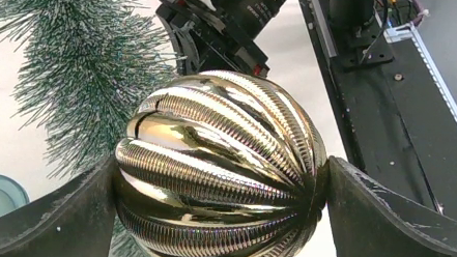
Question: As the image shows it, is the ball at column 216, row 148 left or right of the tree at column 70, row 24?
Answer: right

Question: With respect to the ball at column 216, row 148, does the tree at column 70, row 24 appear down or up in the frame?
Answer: up

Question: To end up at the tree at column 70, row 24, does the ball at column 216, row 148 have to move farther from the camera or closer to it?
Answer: farther

